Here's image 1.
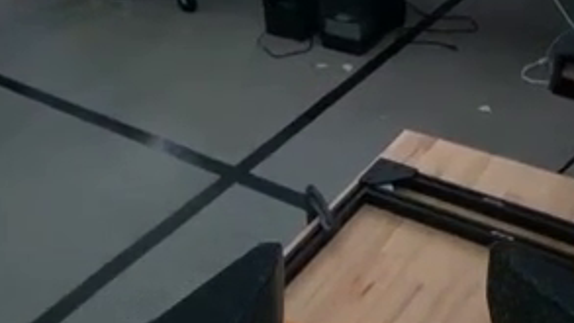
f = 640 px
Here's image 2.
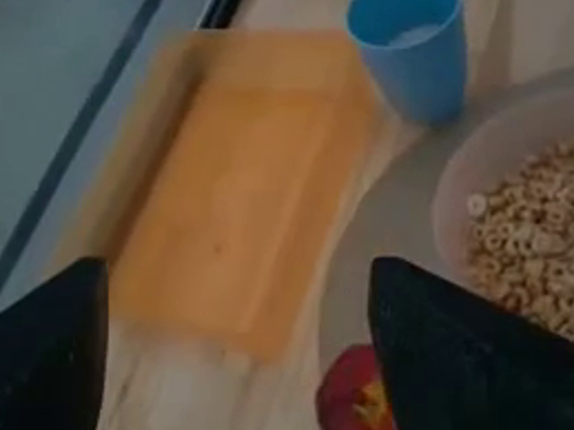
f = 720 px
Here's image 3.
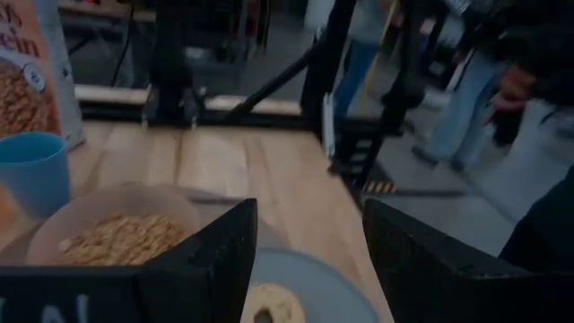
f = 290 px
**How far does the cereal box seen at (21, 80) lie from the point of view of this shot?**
Approx. 0.5 meters.

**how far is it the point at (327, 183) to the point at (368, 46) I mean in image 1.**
Approx. 1.1 meters.

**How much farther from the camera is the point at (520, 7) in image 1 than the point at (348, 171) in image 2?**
2.9 meters.

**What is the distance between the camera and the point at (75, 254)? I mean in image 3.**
Approx. 0.3 meters.

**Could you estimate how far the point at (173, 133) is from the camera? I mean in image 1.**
Approx. 2.7 meters.

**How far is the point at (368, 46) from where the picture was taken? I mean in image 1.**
Approx. 3.2 meters.

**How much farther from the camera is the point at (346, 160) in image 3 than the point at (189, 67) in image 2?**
0.2 meters.

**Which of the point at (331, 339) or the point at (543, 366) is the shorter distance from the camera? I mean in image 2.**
The point at (543, 366).

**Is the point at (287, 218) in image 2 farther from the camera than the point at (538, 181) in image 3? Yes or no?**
No.

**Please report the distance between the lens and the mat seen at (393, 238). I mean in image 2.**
Approx. 0.5 meters.

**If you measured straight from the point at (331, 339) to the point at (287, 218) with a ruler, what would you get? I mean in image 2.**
Approx. 0.1 meters.

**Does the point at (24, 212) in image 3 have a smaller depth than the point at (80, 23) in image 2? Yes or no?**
Yes.

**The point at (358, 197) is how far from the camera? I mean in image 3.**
Approx. 0.6 meters.

